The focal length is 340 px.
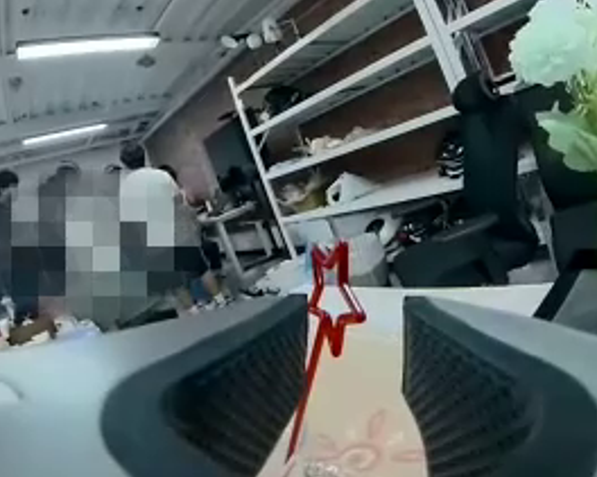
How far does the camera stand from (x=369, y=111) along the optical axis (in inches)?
103.34

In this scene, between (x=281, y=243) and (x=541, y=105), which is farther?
(x=281, y=243)

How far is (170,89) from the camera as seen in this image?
4898mm

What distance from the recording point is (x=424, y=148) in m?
2.39

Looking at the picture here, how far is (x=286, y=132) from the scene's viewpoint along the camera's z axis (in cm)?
327.6

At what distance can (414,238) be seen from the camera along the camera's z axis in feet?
6.97

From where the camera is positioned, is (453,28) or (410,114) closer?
(453,28)

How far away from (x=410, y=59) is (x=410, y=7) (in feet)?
1.76

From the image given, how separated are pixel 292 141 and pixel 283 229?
2.890 ft

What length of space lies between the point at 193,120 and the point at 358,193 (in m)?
3.38

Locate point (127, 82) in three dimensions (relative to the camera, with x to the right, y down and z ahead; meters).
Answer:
(-2.433, -1.986, 4.221)

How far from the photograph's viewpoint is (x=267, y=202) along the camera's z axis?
3.67 m

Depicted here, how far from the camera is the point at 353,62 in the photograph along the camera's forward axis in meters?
2.54

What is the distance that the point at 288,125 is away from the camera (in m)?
3.03

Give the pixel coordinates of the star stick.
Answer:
[329, 297]

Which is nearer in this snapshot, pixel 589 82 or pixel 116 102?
pixel 589 82

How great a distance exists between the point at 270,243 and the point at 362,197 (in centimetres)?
190.6

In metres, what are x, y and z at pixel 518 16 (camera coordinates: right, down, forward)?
(1.316, -1.264, 1.466)
